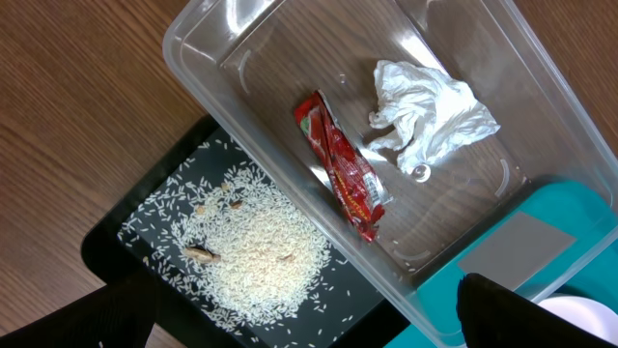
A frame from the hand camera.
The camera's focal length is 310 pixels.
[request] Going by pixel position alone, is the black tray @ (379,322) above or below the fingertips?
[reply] below
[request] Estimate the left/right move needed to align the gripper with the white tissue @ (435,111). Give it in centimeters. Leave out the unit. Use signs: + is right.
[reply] +9.8
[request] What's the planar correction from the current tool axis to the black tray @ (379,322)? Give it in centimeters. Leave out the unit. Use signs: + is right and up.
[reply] [+7.3, -21.6]
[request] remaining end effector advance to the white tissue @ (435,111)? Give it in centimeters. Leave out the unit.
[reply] 17.3
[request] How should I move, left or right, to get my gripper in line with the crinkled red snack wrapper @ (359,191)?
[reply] right
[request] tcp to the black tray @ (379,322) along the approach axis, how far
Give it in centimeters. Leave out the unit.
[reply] 16.0
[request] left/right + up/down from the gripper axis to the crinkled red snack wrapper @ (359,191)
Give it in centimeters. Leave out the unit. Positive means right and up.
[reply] [+4.5, -6.9]
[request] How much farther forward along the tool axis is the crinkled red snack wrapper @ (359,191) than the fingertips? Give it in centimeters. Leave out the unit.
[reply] 18.3
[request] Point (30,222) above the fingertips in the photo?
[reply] yes
